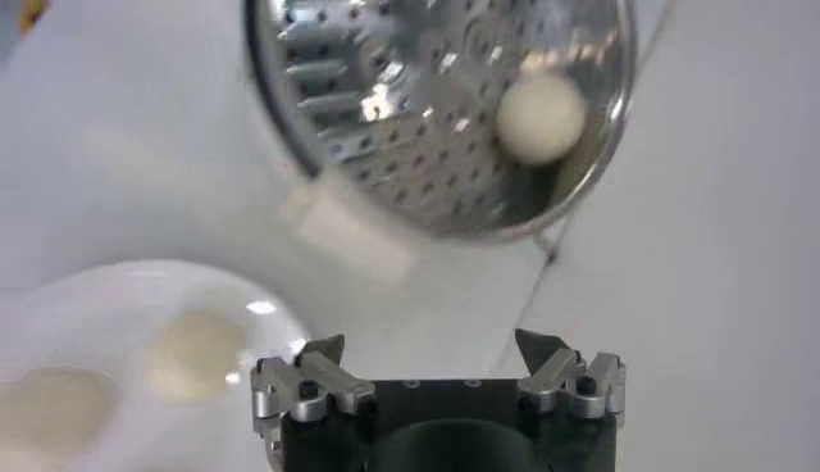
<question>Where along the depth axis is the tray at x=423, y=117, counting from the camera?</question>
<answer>338 millimetres</answer>
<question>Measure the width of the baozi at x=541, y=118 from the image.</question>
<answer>81 millimetres</answer>
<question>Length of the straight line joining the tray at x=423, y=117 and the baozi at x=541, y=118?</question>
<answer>101 millimetres</answer>
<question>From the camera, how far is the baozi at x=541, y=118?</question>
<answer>356 millimetres</answer>
